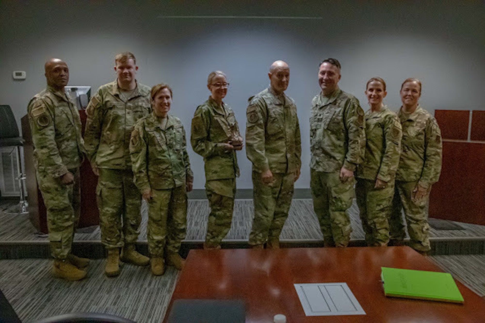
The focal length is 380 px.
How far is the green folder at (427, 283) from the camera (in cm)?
148.7
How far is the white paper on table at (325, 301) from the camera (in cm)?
142.2
